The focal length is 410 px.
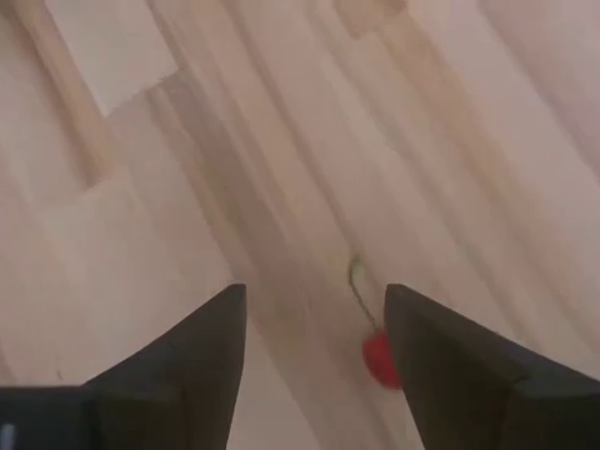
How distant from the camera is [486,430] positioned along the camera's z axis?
0.210 ft

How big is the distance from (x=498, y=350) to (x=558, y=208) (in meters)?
0.117

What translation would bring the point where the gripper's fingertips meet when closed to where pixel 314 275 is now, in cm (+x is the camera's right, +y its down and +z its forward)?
(0.0, 0.2, 5.8)

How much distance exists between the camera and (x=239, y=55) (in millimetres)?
177

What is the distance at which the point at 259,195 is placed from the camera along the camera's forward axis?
17.2 centimetres

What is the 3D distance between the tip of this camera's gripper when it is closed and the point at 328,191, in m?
0.069

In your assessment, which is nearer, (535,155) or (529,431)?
(529,431)

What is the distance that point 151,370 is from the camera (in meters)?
0.059

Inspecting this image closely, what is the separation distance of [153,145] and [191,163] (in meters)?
0.020

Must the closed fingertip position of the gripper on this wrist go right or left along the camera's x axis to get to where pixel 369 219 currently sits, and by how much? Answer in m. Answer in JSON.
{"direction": "right", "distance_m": 0.022}

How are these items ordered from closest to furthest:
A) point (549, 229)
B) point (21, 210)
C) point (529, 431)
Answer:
point (529, 431) < point (549, 229) < point (21, 210)

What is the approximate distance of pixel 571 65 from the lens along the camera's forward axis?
0.537 ft

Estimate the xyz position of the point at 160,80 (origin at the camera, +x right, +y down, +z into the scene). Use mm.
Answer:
(-63, -65, 180)

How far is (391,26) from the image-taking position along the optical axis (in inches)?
6.74

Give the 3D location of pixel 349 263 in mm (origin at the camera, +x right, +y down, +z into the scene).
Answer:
(20, 16, 167)

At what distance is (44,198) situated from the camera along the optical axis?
0.595 ft

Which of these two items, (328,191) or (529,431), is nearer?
(529,431)

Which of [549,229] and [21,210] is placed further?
[21,210]

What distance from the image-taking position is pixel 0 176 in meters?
0.184

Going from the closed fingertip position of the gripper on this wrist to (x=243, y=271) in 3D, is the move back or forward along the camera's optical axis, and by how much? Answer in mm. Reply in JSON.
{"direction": "forward", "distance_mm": 61}

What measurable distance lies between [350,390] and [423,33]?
0.150 m

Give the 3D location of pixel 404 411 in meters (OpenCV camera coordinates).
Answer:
(0.041, 0.075, 0.161)

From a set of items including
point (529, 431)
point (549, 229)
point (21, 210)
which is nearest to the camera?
point (529, 431)

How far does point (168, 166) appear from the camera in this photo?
177 mm

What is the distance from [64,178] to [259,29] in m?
0.112

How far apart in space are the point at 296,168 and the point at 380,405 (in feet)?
0.337
